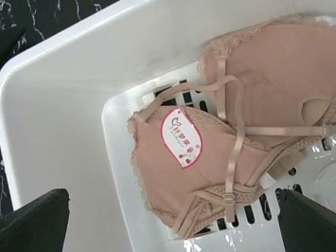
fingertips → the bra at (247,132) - 213 mm
